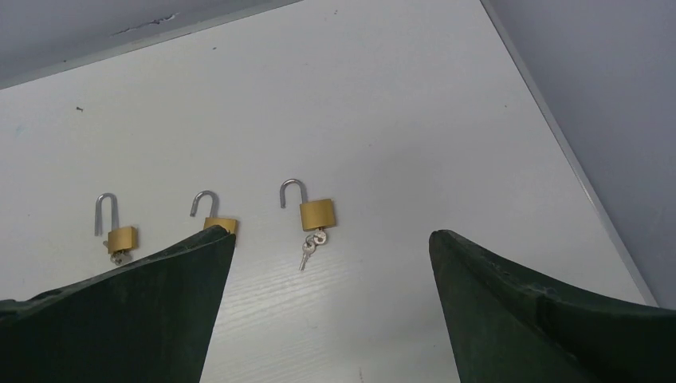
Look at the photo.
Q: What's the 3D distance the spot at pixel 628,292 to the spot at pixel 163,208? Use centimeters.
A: ~52.9 centimeters
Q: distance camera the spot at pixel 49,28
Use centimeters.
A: ~46.0 centimeters
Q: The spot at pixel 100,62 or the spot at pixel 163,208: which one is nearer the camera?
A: the spot at pixel 163,208
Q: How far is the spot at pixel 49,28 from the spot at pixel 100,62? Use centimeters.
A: ~6.7 centimeters
